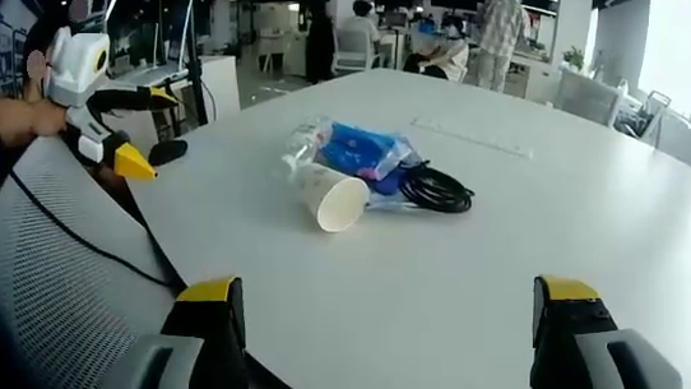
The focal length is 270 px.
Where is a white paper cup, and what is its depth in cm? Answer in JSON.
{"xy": [335, 195], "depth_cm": 30.9}
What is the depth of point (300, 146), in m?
0.43
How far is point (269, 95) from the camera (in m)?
3.39
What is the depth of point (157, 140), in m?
1.44
